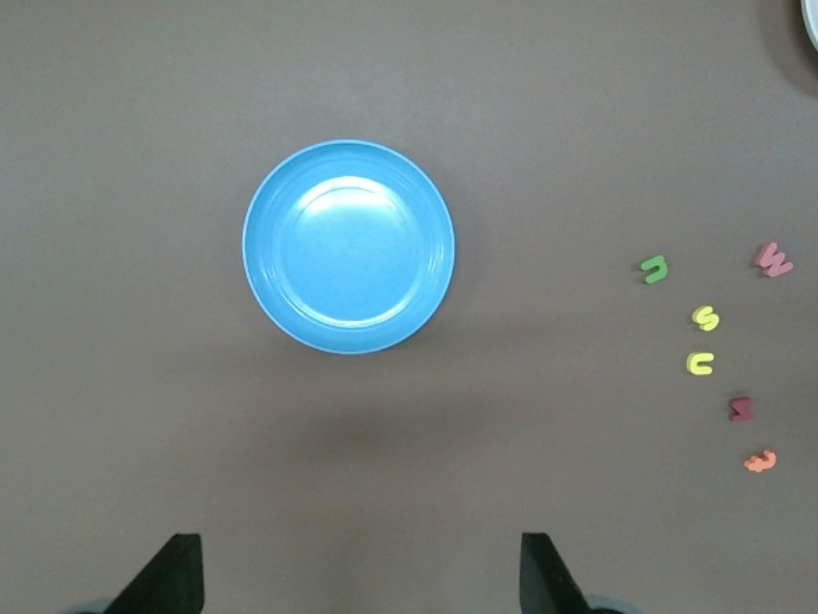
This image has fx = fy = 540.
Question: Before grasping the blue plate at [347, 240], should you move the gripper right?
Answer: no

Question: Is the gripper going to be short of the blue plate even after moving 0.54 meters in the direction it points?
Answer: no

